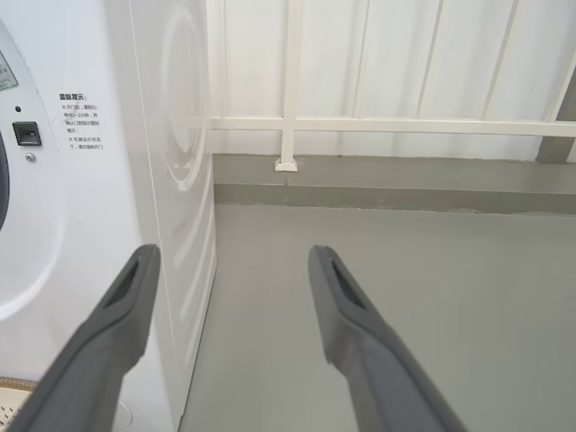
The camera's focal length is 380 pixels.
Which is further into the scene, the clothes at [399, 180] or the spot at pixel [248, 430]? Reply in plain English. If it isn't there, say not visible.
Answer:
not visible
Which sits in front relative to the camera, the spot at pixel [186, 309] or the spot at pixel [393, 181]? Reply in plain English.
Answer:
The nearer to the camera, of the spot at pixel [186, 309] and the spot at pixel [393, 181], is the spot at pixel [186, 309].
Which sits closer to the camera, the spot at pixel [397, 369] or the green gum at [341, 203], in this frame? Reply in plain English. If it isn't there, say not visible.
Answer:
not visible
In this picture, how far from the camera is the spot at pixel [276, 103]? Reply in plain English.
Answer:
Measured from the camera, the spot at pixel [276, 103] is 51.5 inches away.
